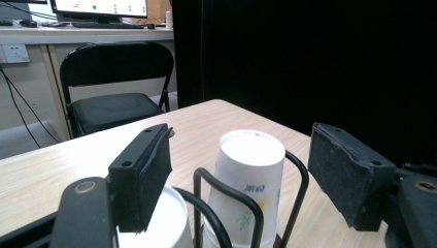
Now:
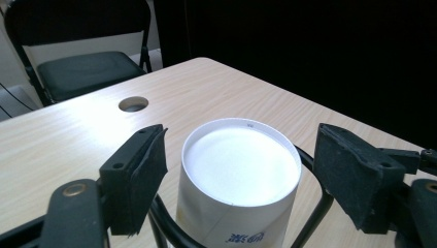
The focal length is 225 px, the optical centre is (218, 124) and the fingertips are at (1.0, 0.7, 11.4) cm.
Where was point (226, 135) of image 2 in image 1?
[238, 140]
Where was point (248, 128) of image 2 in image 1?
[256, 136]
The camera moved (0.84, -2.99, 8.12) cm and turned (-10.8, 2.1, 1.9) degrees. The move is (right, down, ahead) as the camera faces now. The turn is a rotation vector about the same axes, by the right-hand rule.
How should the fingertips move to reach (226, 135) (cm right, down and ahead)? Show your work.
In image 1: (238, 140)
Lens distortion: small
With the camera's turn undone = (238, 140) rotated by (10.8, -2.1, -1.9) degrees = (230, 97)
Shift in y = 97 - 135 = -38 px
Pixels from centre = 97 - 124 = -27 px
Depth = (focal length * move down - pixels from centre * move ahead) / shift = (225 * (-2.99) - (-27) * 8.12) / (-38) = (-672.75 - (-219.24)) / (-38) = -453.51 / (-38) = 11.9 cm
Right of the camera = (x - centre x) * depth / focal length = (226 - 218) * 11.9 / 225 = 0.4 cm
Down from the camera = (y - centre y) * depth / focal length = (135 - 124) * 11.9 / 225 = 0.6 cm
From the fingertips = (right, down, depth) - fingertips = (0.4, 0.6, 11.9) - (1.0, 0.7, 11.4) = (-0.6, -0.1, 0.5) cm
Between the fingers? maybe
